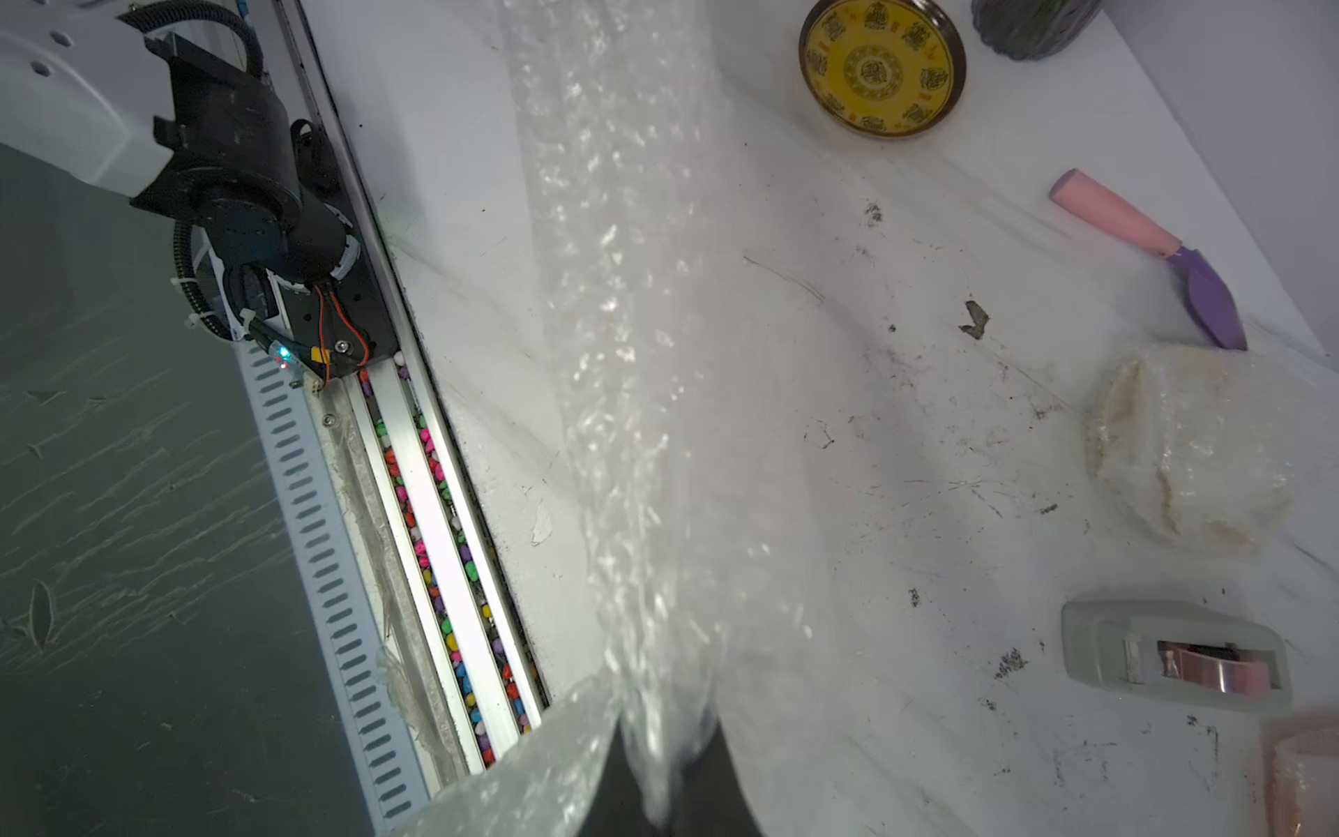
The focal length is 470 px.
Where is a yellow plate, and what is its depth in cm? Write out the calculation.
Pixel: (881, 50)
Endpoints: (803, 69), (965, 69)
Apparent size = 965 − 803 = 162 px
True size ≈ 15.3 cm
Depth = focal length × true size ÷ apparent size = 470 × 15.3 ÷ 162 = 44.4 cm
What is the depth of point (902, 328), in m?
0.405
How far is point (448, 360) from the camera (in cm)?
38.6
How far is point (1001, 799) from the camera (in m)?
0.344
